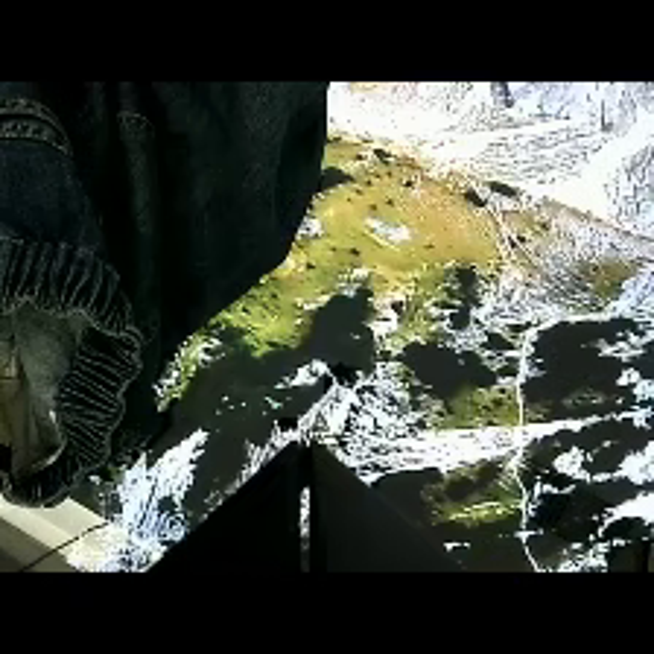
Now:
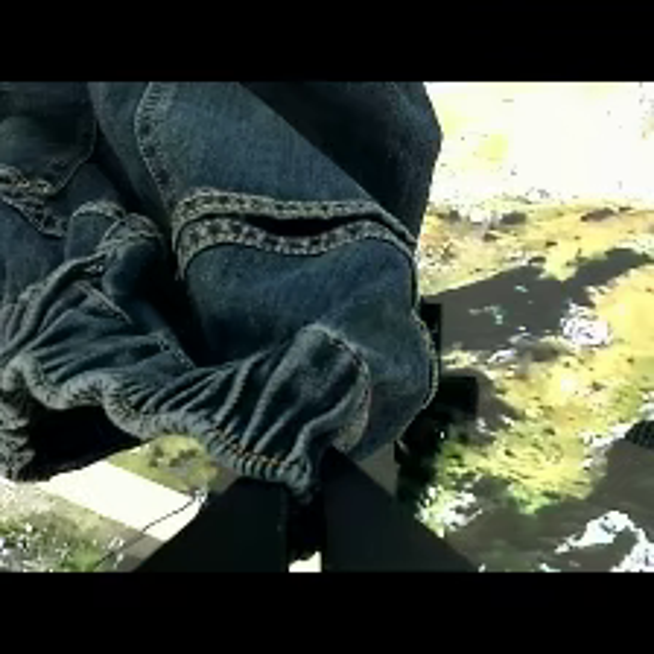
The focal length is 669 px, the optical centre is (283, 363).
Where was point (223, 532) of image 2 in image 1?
on the gripper
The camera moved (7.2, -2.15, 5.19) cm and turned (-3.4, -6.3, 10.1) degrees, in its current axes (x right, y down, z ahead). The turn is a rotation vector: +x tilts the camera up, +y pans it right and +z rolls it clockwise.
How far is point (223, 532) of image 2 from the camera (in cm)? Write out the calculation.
In image 1: it moves with the camera, so can't triangulate
Depth ~ 13.3 cm
